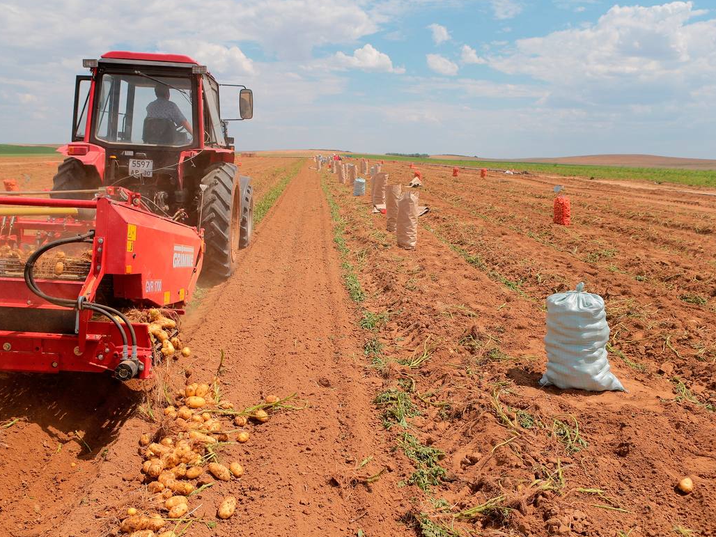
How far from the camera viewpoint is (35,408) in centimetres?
362

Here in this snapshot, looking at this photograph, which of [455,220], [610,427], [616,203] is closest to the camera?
[610,427]

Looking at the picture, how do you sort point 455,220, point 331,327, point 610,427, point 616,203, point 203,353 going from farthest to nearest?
point 616,203 → point 455,220 → point 331,327 → point 203,353 → point 610,427

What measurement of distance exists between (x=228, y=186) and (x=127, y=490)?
4.11 metres

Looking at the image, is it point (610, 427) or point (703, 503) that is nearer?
point (703, 503)

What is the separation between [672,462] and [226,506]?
2.65 metres

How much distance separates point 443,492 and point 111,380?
2491 millimetres

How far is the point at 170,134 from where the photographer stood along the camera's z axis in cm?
656

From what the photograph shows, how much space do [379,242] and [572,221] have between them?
548 cm

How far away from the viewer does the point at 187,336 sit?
5284mm

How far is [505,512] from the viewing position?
2.99 meters

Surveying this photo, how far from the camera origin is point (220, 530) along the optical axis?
2.83 metres

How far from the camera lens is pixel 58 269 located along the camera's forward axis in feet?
11.7

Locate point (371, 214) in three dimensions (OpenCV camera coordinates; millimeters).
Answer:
(360, -1472, 15227)

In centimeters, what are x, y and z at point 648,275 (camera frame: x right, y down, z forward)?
(413, 10, 821)

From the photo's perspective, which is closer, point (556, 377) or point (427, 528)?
point (427, 528)

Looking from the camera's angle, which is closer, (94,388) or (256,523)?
(256,523)

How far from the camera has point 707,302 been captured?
687cm

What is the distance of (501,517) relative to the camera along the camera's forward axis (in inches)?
119

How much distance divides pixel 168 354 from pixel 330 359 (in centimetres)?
169

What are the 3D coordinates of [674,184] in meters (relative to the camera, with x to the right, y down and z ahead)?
(16.46, -4.39, 30.05)

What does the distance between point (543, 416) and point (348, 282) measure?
4295 millimetres

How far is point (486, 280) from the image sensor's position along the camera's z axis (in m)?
8.13
